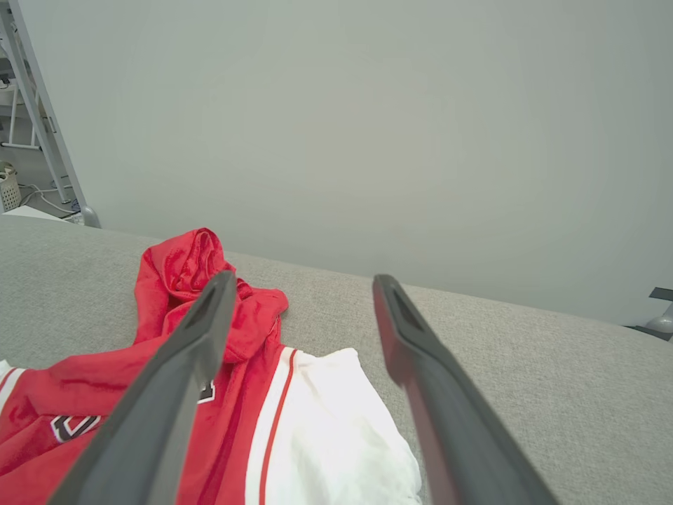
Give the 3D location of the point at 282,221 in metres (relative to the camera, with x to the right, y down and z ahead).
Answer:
(-0.106, -0.061, 0.664)

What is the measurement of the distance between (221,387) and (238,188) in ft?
1.522

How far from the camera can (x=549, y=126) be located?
487mm

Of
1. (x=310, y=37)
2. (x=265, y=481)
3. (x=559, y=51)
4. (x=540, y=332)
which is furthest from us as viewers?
(x=310, y=37)

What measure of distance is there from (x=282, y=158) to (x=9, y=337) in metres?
0.450

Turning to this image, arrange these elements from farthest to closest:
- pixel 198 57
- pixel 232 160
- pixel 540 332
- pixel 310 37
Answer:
pixel 232 160 → pixel 198 57 → pixel 310 37 → pixel 540 332

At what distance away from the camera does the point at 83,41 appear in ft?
1.808

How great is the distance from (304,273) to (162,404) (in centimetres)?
37.0

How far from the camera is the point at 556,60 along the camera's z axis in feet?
1.461

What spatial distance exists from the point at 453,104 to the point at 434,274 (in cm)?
29.2

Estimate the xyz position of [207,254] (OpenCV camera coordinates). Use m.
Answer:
(-0.135, 0.003, 0.348)

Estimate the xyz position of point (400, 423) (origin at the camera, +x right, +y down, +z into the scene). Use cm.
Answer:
(4.6, 12.6, 26.0)

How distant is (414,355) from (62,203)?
1.744m

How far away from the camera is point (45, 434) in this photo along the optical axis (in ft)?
0.646

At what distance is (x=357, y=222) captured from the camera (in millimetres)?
630

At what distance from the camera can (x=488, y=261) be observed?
617 mm

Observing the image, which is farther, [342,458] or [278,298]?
[278,298]

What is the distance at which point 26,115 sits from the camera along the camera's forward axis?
206.9 cm

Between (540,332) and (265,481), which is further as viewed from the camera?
(540,332)

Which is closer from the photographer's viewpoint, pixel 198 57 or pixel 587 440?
pixel 587 440

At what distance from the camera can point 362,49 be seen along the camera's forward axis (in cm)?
47.9

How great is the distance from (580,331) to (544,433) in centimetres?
16.3

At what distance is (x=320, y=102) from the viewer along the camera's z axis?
52.8cm
